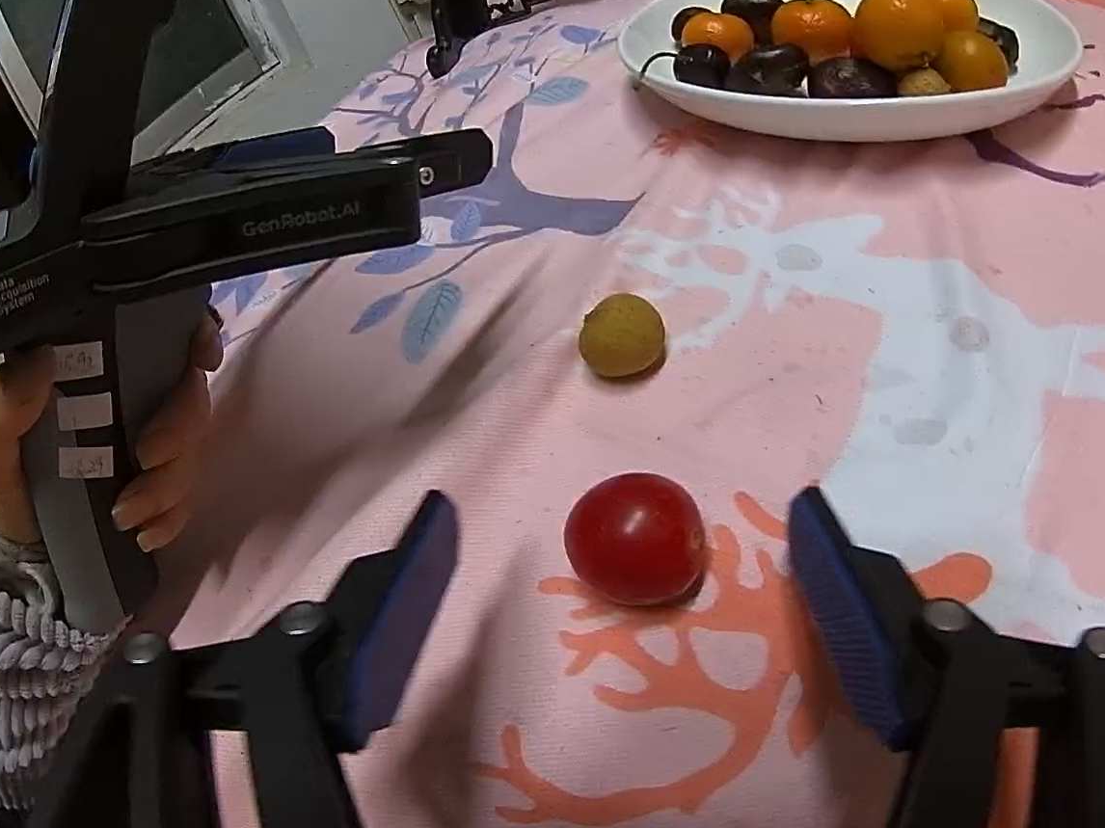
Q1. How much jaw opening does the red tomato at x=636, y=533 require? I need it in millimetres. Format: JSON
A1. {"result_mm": 31}

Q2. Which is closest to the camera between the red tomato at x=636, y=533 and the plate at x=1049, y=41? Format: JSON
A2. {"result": "red tomato"}

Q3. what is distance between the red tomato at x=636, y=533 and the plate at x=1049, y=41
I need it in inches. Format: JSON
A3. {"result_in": 12.5}

